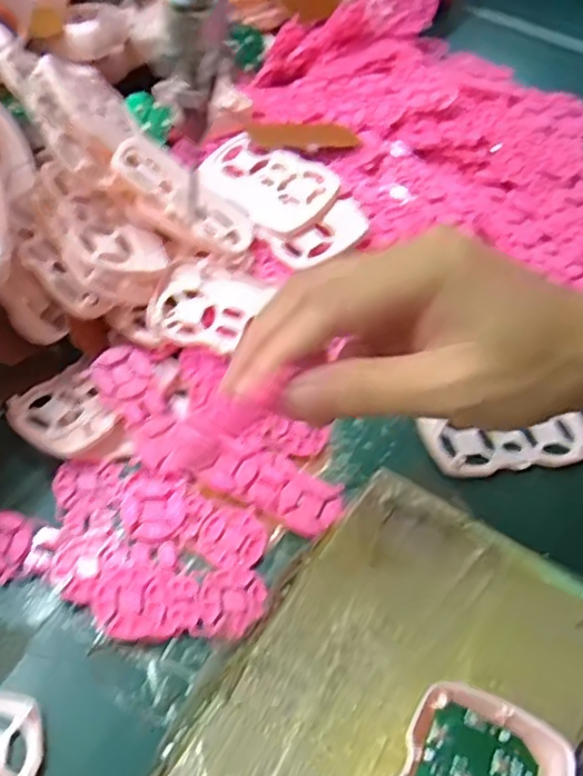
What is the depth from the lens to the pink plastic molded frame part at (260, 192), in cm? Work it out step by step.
Opposite edges: (203, 159), (327, 210)
Physical size parallel to the image plane ≈ 8.3 cm
Size in the image = √((327 - 203)² + (210 - 159)²) = 134 px
Focal length ≈ 660 px
Depth = focal length · physical size / size in the image = 660 · 8.3 / 134 = 40.9 cm
